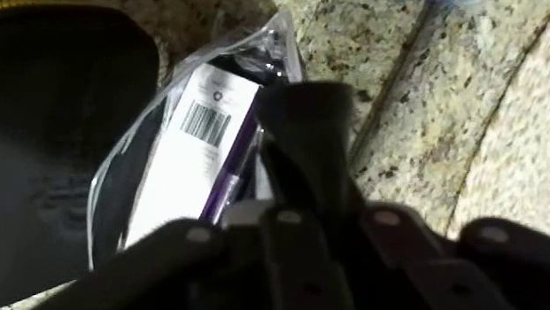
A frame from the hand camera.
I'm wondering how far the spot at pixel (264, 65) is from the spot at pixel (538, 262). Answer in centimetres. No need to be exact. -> 25 cm
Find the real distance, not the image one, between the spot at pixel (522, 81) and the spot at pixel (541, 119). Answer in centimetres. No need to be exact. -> 7 cm
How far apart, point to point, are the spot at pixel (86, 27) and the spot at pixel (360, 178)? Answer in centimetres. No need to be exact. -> 19 cm
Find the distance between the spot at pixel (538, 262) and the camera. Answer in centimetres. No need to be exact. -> 12 cm
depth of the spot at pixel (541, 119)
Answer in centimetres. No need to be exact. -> 49 cm
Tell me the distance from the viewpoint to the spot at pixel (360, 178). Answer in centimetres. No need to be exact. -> 39 cm
